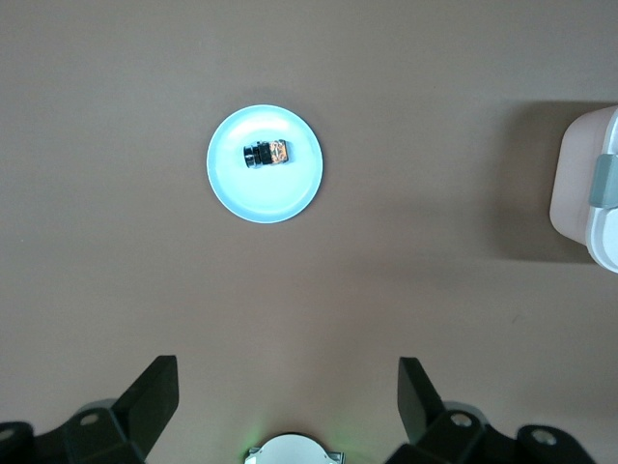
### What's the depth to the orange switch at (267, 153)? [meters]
Approx. 0.582 m.

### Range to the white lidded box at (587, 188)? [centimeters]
Approx. 49.8 cm.

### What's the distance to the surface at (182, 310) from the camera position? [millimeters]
Approx. 677 mm.

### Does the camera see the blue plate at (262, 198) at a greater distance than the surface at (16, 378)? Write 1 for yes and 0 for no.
0

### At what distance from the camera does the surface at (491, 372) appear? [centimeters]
Approx. 68.1 cm.

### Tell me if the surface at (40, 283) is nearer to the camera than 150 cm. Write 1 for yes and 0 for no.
1

